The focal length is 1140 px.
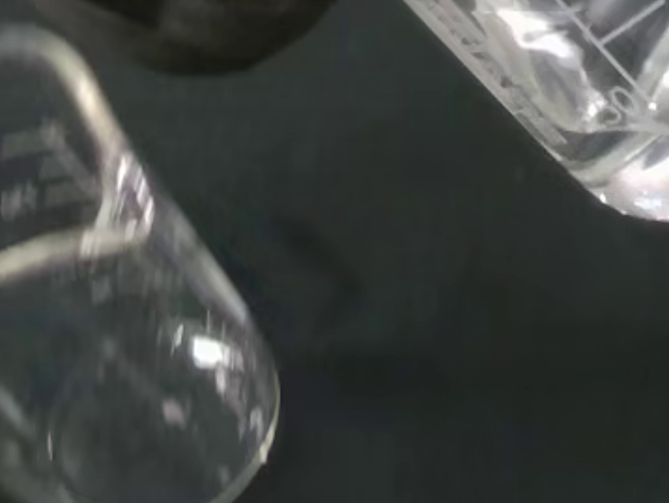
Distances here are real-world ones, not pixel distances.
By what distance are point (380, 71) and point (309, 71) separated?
2.2 centimetres

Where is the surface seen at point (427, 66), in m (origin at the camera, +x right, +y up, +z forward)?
(0.026, 0.052, 0.323)

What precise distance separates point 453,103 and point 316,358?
0.276 ft

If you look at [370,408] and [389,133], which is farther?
[389,133]

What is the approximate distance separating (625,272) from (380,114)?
0.09 m

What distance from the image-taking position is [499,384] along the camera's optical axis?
256mm

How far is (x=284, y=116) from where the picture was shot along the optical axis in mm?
326

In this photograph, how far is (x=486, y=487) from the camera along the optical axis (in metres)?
0.24

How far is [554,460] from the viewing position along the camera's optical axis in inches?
9.53

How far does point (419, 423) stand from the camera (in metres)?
0.26

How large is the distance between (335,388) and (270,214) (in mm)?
59

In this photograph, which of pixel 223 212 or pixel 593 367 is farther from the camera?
pixel 223 212

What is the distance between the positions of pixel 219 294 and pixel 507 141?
86 millimetres

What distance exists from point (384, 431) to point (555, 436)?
3.9 cm

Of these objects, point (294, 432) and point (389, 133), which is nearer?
point (294, 432)

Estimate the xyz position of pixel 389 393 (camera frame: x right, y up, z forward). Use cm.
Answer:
(1.3, -3.3, 26.3)

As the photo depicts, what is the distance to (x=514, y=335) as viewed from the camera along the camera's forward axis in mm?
263

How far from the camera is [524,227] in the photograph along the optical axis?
0.920ft

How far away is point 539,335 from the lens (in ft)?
0.86

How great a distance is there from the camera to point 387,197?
0.980 feet

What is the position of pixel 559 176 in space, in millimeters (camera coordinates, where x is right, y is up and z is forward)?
(57, 19, 287)
